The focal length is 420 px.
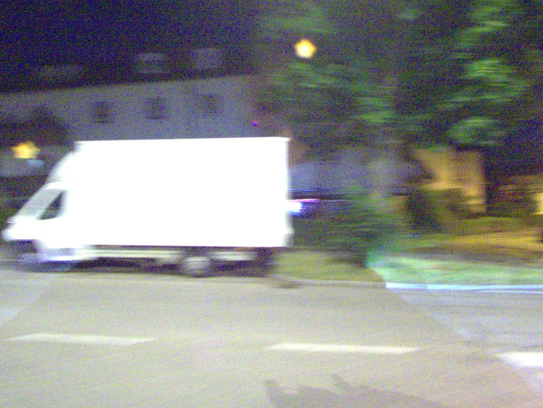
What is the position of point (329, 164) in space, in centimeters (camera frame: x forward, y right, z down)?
(2315, 301, -199)

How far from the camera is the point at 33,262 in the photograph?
952 cm

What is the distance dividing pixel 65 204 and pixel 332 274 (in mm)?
6377

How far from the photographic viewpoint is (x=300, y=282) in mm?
9095

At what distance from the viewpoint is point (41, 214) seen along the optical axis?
937cm

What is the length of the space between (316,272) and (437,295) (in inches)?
99.2

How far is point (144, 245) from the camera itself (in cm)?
980

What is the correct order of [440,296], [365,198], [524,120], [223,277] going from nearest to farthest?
[440,296]
[223,277]
[365,198]
[524,120]

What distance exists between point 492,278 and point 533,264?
133 inches

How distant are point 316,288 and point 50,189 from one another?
6505 millimetres

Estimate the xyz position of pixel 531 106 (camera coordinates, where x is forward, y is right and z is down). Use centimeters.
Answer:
(1143, 632, -229)

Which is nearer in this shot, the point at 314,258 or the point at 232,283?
the point at 232,283

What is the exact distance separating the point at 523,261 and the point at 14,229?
13.4 meters

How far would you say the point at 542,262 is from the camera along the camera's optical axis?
40.3 feet

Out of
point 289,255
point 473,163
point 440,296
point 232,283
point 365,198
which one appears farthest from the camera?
point 473,163

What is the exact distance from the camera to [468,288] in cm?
907

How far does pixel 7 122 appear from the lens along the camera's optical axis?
897 inches

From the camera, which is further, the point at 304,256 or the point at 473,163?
the point at 473,163

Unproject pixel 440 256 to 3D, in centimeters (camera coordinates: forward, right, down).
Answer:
(1314, 489, 151)

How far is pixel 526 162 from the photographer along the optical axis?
76.8m

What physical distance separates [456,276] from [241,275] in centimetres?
451

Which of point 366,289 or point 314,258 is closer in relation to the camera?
point 366,289

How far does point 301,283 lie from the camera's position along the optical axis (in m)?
8.95
